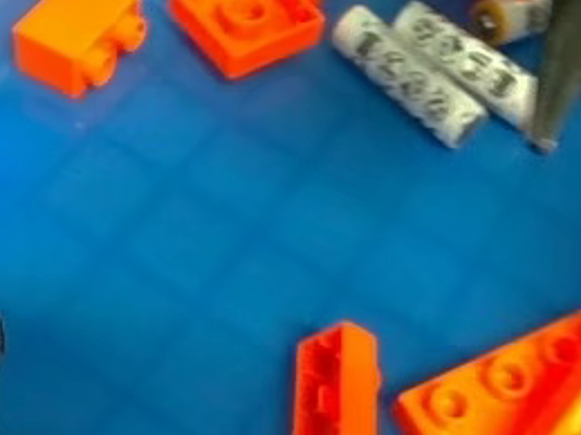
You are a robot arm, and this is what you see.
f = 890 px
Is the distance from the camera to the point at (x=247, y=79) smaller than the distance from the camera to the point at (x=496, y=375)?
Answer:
no
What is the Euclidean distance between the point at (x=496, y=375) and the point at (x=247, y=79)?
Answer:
It's about 104 mm.
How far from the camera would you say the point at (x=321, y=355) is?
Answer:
About 194 mm from the camera.
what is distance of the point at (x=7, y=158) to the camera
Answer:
It's 214 mm away.
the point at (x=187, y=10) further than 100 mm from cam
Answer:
yes
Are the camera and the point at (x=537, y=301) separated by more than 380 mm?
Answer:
no
